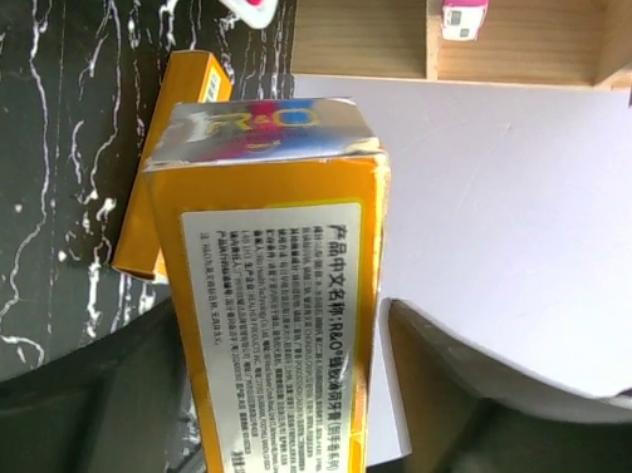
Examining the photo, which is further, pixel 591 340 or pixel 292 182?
pixel 591 340

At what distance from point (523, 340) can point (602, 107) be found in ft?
1.23

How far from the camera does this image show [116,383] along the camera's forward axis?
8.4cm

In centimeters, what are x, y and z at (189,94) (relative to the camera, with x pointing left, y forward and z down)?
(10.2, 38.8, -11.3)

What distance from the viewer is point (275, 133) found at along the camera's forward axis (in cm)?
10.6

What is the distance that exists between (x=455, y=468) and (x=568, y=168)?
769 mm

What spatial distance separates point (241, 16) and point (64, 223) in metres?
0.17

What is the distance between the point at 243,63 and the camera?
56.2 cm

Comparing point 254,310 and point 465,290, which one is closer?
point 254,310

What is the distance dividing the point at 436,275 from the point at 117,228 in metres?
0.57

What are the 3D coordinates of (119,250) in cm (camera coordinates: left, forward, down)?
(14.7, 36.0, 1.0)

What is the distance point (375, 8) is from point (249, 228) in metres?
0.69

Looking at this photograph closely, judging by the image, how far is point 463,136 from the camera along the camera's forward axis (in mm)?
776

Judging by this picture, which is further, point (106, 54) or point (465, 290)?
point (465, 290)

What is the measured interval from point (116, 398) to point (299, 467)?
74 millimetres

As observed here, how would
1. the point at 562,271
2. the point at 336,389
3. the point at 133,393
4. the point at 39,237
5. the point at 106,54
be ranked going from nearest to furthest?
the point at 133,393, the point at 336,389, the point at 39,237, the point at 106,54, the point at 562,271

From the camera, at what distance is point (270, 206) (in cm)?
10.0

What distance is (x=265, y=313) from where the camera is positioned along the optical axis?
113 mm

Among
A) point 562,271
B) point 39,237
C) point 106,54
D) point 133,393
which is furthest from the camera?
point 562,271

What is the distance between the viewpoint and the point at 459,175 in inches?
30.88

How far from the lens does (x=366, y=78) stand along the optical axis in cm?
72.0

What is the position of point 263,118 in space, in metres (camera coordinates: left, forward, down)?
(0.013, 0.115, -0.028)

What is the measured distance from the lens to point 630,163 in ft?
2.42
